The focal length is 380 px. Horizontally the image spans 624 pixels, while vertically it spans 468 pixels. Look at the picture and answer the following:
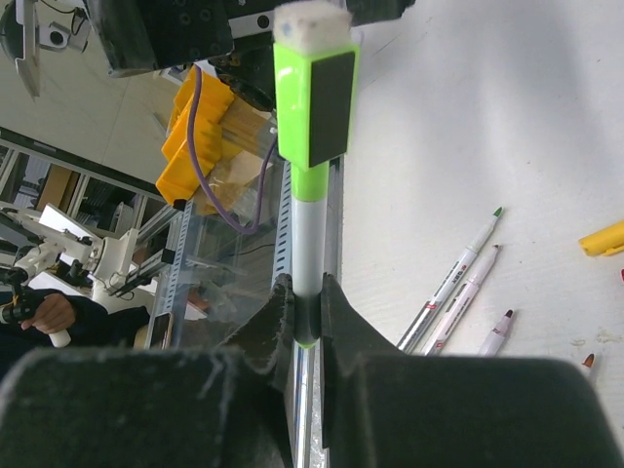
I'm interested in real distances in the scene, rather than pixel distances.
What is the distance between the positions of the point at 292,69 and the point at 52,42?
0.943m

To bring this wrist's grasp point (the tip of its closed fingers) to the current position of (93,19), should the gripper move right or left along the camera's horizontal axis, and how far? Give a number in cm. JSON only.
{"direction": "left", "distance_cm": 6.7}

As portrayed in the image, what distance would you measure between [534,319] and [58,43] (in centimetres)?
95.8

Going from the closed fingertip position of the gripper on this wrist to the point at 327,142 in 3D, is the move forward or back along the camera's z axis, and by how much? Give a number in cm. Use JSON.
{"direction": "back", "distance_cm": 6.9}

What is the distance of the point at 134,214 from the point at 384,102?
8.792 feet

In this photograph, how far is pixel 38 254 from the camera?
35.42 inches

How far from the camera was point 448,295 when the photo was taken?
0.280m

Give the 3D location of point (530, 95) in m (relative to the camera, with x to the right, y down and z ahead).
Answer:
(0.160, -0.104, 0.276)

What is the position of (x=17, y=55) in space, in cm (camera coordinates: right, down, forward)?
(-53.1, -32.5, 67.4)

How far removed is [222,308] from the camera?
56.6cm

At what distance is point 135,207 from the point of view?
273.0 centimetres

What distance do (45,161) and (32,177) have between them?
133 millimetres

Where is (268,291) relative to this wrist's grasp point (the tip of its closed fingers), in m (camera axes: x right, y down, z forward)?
(-0.055, 0.050, 0.328)

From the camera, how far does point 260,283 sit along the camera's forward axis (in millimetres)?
498

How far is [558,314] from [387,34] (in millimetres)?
363

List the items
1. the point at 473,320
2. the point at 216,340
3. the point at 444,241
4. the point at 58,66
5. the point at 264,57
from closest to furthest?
the point at 473,320, the point at 444,241, the point at 264,57, the point at 216,340, the point at 58,66

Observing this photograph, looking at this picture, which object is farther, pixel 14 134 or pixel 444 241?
pixel 14 134

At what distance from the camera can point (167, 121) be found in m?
2.819

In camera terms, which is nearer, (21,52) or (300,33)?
(300,33)

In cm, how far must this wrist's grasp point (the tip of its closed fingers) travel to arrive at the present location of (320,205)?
6.0

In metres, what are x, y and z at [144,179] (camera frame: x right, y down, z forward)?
(-1.183, -0.399, 2.650)

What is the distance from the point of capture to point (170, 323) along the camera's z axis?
0.675 m

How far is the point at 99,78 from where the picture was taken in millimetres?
2589

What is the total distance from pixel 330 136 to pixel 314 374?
12.68 inches

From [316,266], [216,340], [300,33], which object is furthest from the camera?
[216,340]

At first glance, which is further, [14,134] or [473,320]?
[14,134]

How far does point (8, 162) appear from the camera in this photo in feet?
7.547
